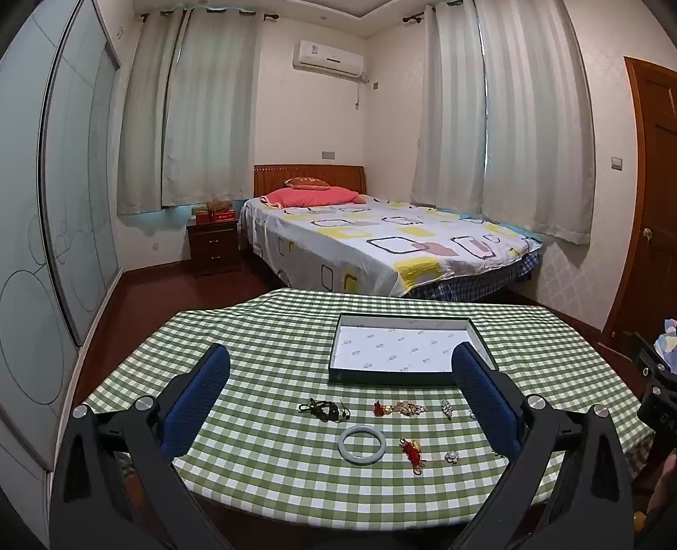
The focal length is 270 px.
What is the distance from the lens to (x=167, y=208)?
82.14 inches

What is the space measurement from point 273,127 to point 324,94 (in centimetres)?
75.3

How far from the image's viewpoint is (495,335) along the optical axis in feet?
1.95

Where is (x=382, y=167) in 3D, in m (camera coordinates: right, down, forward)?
(0.500, -1.218, 2.853)

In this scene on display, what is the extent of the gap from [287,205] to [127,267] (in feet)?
5.64

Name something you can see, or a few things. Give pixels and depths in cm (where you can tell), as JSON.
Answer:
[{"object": "pale bangle", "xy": [363, 443]}, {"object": "small silvery brooch", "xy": [446, 408], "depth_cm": 39.3}, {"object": "nightstand", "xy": [213, 246], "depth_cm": 214.2}, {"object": "green checked tabletop", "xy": [263, 338], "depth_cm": 59.0}, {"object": "red tasselled charm", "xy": [413, 451], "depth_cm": 31.1}, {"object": "bed", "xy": [377, 246], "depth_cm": 106.6}]

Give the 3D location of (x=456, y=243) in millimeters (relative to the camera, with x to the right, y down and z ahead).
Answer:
(589, -157, 1244)

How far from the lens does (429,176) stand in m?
2.23

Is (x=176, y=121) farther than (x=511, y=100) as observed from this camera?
Yes

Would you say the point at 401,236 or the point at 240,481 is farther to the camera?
the point at 401,236

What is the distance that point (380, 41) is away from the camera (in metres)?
2.33

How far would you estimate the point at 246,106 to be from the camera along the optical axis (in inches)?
82.27

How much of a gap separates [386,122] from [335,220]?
1.82 metres

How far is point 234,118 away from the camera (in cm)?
209.0

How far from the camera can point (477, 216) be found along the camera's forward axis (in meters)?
1.95

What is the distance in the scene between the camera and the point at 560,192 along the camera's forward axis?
4.177 ft

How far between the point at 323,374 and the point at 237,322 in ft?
0.92

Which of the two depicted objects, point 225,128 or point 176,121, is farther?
point 225,128
